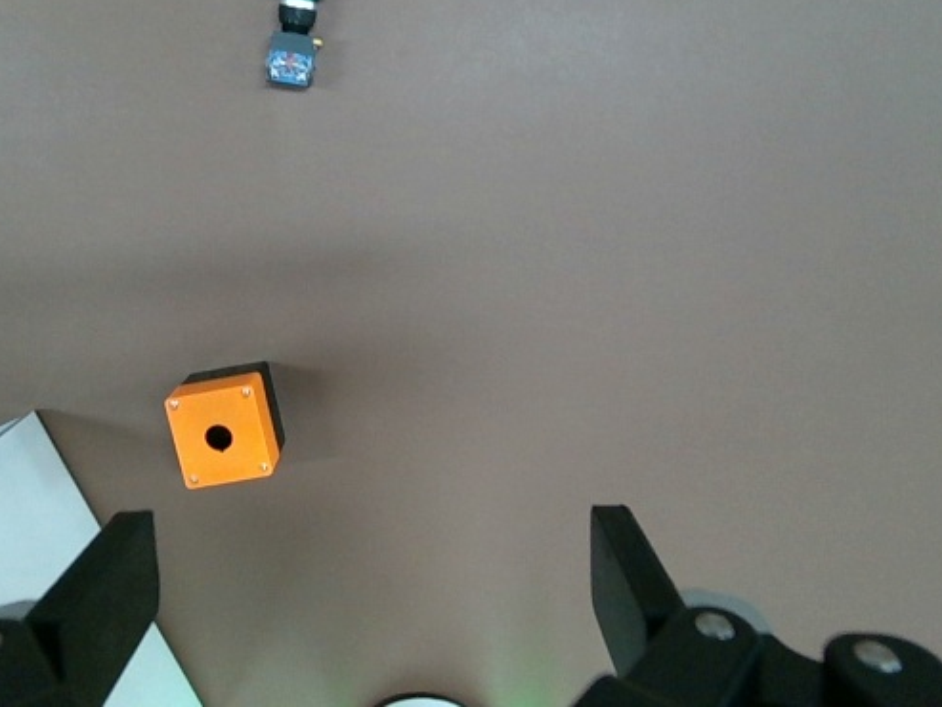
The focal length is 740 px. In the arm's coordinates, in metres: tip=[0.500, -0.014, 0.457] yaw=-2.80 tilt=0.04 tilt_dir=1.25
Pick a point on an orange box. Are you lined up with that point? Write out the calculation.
Orange box: at (224, 421)
Where the gripper would land: (419, 239)
Error right in the picture: about -0.154 m
Error up in the picture: about -0.134 m
Picture right, in the arm's axes = (cos(yaw), sin(yaw)) = (cos(-2.80), sin(-2.80)) = (-0.942, -0.335)
Picture up, in the arm's axes = (-sin(yaw), cos(yaw)) = (0.335, -0.942)
Move = error right * picture right + error up * picture up = -0.154 * (-0.942, -0.335) + (-0.134) * (0.335, -0.942) = (0.100, 0.178) m
Goal = tip + move = (0.500, -0.014) + (0.100, 0.178) = (0.600, 0.164) m
Distance to move = sqrt(0.100^2 + 0.178^2) = 0.204 m
Lined up (within 0.02 m)? 0.204 >= 0.02, so no
